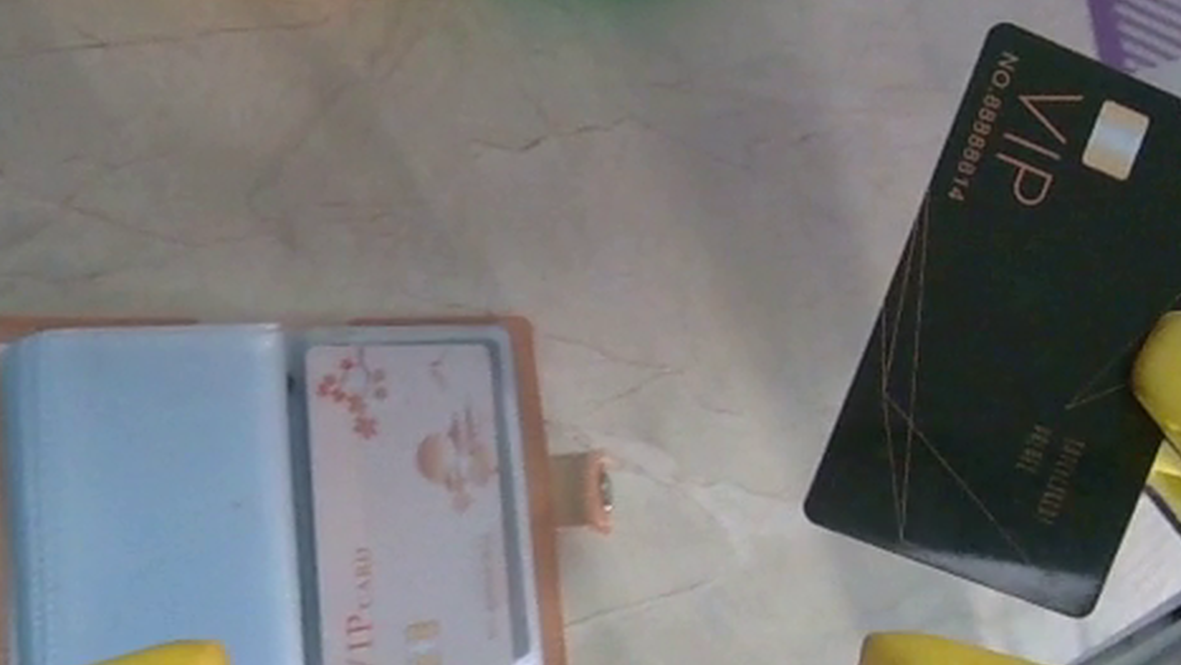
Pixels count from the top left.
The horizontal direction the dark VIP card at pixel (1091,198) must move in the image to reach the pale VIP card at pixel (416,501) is left.
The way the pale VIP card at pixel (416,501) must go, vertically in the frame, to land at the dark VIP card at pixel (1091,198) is up.
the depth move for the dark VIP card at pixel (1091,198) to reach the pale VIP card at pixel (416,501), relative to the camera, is farther
